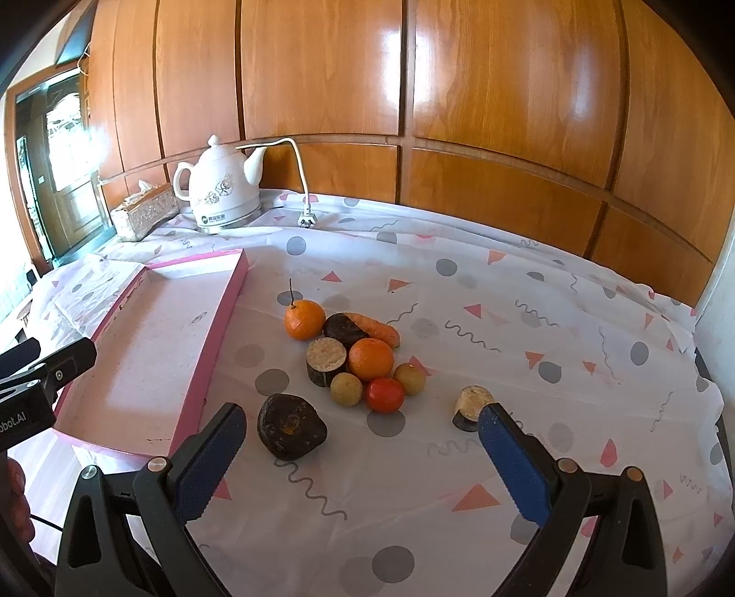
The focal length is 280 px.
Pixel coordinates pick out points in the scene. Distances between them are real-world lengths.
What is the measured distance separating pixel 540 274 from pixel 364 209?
332mm

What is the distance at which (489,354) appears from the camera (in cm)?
27.2

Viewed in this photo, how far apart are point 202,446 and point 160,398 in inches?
7.68

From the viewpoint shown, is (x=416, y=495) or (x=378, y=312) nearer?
(x=416, y=495)

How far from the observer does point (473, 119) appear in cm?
35.1

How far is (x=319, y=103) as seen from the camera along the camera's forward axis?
0.420 metres

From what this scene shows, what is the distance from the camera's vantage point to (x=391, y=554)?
134mm

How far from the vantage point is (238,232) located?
0.454 meters

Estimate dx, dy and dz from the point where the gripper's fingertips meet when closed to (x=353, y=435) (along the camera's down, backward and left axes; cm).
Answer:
(5.1, -7.4, 0.7)

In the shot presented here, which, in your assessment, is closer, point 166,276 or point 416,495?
point 416,495

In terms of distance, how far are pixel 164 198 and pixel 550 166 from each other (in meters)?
0.865

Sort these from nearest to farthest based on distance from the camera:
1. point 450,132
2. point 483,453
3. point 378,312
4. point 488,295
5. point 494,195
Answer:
point 483,453 < point 378,312 < point 488,295 < point 450,132 < point 494,195

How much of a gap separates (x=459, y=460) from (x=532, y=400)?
0.102m

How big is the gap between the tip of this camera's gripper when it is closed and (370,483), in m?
0.090

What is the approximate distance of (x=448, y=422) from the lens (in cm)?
21.4

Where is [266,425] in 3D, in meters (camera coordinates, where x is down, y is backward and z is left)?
(0.073, -0.179, 0.066)

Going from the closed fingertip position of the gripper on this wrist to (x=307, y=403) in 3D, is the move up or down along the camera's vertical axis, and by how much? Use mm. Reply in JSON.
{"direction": "down", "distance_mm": 24}

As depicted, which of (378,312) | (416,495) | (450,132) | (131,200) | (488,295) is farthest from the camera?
(131,200)

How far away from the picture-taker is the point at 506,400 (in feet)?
0.751

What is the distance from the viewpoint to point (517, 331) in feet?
0.980

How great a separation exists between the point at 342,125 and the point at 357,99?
0.062 meters

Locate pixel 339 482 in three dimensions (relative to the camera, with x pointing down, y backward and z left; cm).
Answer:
(11.3, -17.4, 1.5)

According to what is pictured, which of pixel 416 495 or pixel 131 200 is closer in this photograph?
pixel 416 495

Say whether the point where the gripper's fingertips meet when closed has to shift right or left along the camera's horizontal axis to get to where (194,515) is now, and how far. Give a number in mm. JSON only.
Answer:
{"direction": "left", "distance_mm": 51}

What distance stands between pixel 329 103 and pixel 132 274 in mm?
482

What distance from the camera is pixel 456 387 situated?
24.2 centimetres

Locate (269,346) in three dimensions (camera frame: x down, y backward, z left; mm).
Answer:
(26, -268, 91)
